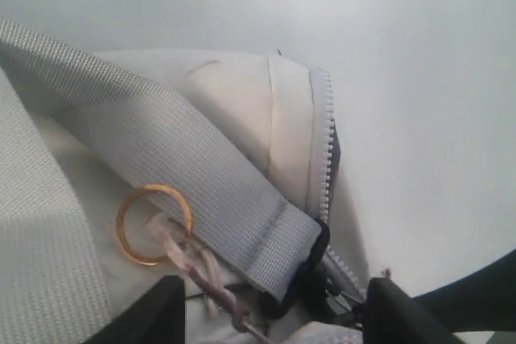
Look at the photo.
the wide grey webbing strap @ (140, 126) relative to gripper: left 5.4cm, then up 3.6cm, then forward 6.5cm
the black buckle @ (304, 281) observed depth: 21.5cm
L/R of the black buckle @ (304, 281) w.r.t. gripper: right
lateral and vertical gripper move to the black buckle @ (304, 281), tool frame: right 1.4cm, then down 4.7cm
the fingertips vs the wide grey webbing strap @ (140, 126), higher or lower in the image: lower
